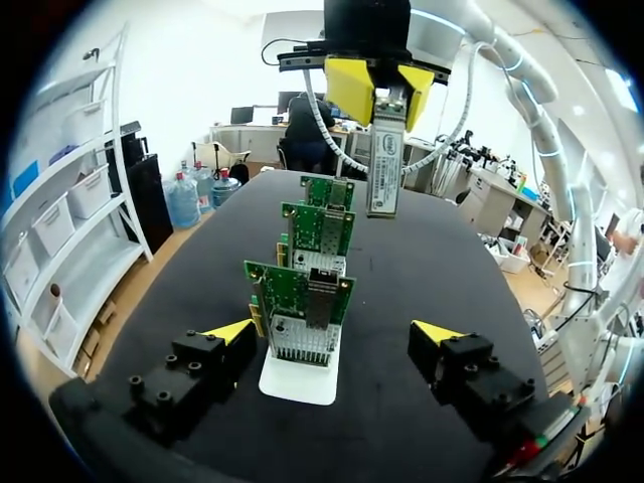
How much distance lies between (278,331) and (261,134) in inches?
127.50

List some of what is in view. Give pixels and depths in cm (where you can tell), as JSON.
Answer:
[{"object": "optical module", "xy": [383, 167]}, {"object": "metal port cage", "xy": [321, 298], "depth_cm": 11.1}]

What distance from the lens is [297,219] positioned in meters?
0.186

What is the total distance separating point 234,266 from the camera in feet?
1.026

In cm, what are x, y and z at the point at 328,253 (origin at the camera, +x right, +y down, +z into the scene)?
(-0.3, 0.7, 19.8)

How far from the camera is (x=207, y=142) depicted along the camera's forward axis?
211.4 cm

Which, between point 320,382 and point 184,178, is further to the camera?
point 184,178

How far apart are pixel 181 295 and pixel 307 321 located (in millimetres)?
236

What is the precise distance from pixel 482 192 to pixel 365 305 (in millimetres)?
1904

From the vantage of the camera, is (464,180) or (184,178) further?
(464,180)

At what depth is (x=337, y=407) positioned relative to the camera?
0.173 m

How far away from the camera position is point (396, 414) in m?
0.167

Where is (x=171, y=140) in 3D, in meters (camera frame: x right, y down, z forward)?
(-1.638, -1.079, 1.492)

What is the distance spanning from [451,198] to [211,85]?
10.525 ft

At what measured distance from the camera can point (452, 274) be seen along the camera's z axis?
1.195 feet

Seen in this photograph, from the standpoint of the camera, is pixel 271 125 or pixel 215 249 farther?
pixel 271 125

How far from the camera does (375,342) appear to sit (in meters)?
0.242

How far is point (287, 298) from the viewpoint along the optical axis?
5.21 inches
